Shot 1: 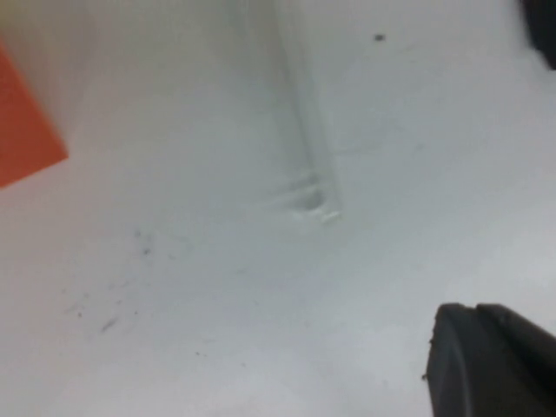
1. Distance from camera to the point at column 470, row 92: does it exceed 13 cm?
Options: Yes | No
Yes
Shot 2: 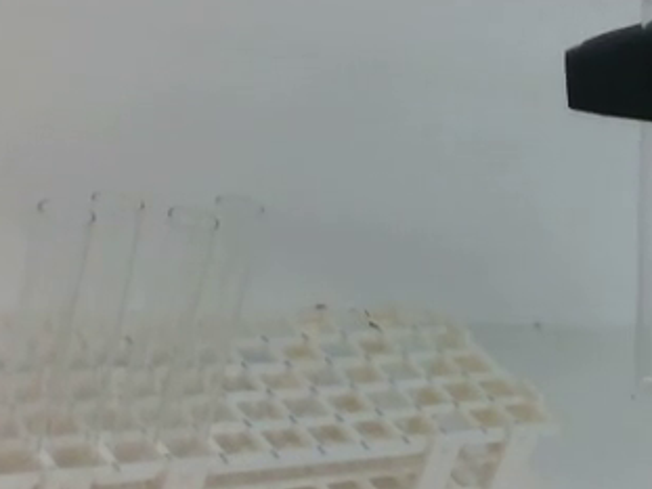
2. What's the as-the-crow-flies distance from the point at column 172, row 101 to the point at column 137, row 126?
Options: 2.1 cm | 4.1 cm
2.1 cm
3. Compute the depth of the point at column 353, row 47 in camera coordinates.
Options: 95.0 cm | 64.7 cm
64.7 cm
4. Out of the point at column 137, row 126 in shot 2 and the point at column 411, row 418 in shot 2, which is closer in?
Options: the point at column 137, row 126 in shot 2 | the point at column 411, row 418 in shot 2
the point at column 411, row 418 in shot 2
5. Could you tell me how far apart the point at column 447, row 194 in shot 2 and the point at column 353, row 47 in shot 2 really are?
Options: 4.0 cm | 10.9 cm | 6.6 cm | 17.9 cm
10.9 cm
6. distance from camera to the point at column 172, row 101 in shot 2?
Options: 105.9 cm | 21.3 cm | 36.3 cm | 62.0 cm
62.0 cm
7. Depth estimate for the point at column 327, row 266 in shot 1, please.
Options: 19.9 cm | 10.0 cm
19.9 cm
